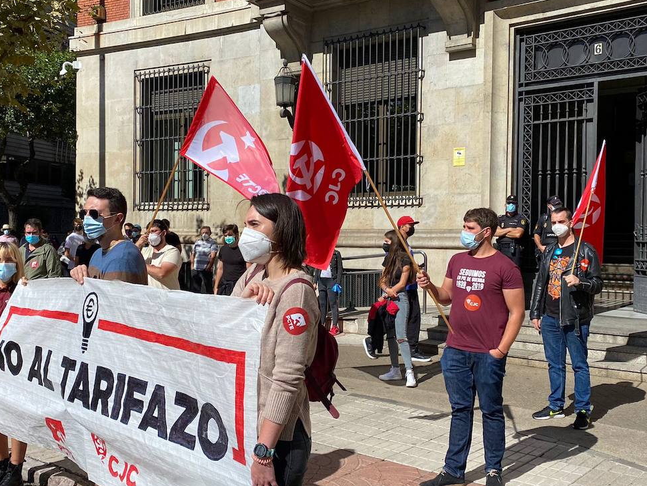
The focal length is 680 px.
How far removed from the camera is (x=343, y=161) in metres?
4.70

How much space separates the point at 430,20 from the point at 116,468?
11.0m

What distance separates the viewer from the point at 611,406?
6.68 m

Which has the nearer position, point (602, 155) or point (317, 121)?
point (317, 121)

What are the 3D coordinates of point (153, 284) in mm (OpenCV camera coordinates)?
(-1739, 428, 7049)

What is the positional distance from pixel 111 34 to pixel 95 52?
69 cm

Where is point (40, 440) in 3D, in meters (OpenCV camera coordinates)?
(-1.68, 1.18, 4.13)

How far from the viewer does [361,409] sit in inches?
263

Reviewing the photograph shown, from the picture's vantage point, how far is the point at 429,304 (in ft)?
40.7

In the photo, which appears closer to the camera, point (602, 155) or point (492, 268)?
point (492, 268)

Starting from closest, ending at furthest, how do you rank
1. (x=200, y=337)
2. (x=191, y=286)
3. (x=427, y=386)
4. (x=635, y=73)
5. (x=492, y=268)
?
1. (x=200, y=337)
2. (x=492, y=268)
3. (x=427, y=386)
4. (x=635, y=73)
5. (x=191, y=286)

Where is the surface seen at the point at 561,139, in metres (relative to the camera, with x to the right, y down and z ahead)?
(4.31, -1.88, 12.03)

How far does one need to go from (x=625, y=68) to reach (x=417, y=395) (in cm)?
673

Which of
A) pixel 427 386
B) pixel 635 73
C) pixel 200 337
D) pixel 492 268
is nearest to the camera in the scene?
pixel 200 337

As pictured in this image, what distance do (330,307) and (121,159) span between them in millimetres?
8811

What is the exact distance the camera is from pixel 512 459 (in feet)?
16.8

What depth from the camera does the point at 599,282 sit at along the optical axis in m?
6.03

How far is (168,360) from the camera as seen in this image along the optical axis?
310 cm

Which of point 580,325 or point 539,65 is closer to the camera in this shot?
point 580,325

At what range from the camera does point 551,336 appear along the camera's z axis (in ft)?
20.5

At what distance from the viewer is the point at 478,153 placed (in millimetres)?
11976

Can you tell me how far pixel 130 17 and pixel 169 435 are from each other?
639 inches

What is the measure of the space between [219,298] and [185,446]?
2.21ft
